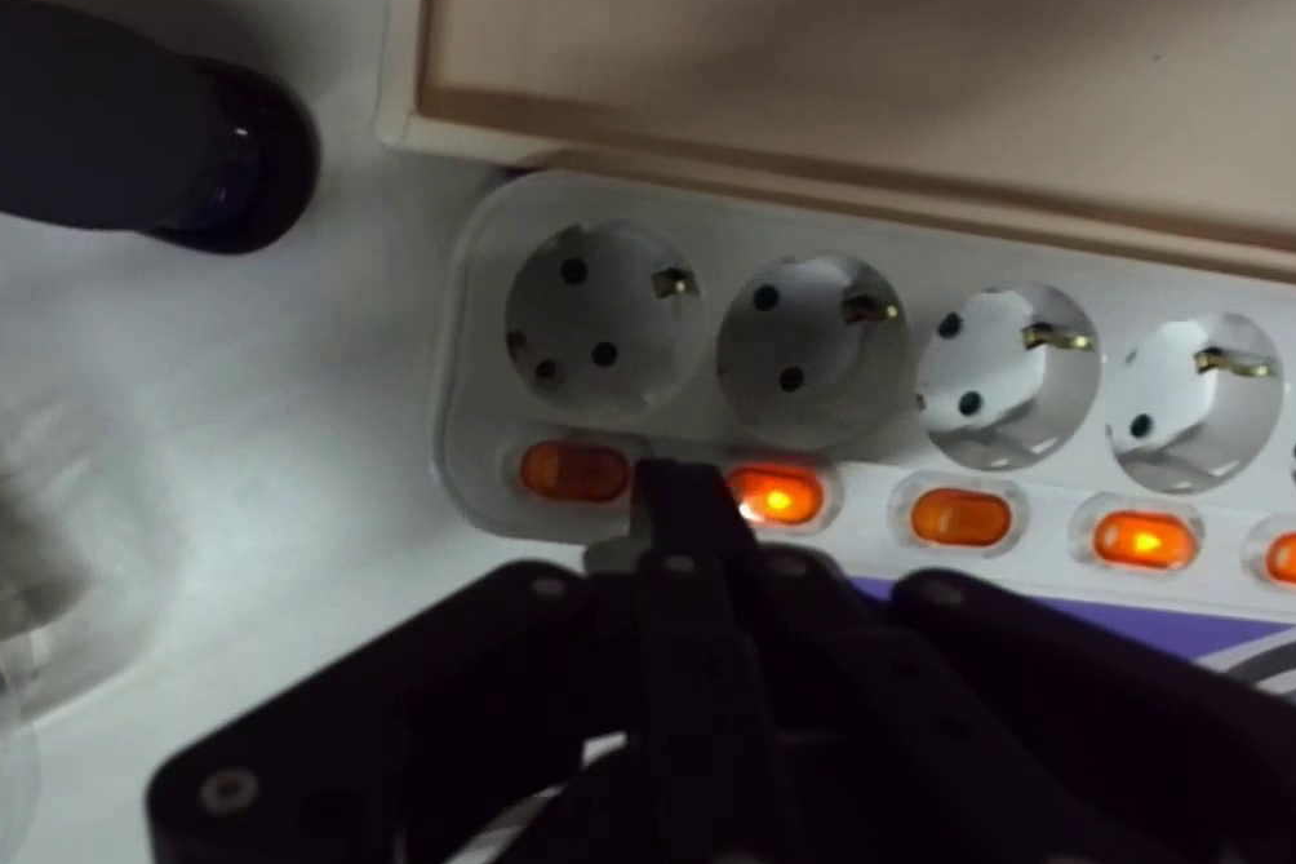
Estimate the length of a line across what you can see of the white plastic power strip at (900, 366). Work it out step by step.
Real size ≈ 7.3 cm
Endpoints: (877, 576), (917, 227)
Apparent size = sqrt((917 - 877)^2 + (576 - 227)^2) = 351 px
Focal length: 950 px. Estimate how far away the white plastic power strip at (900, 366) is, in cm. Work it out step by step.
Distance from the camera = focal length * real size / apparent size = 950 * 7.3 / 351 = 19.8 cm
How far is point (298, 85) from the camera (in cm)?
20.8
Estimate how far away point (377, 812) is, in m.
0.09
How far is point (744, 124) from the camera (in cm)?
21.3
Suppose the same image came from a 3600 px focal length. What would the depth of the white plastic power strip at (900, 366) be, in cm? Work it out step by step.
Distance from the camera = focal length * real size / apparent size = 3600 * 7.3 / 351 = 74.9 cm
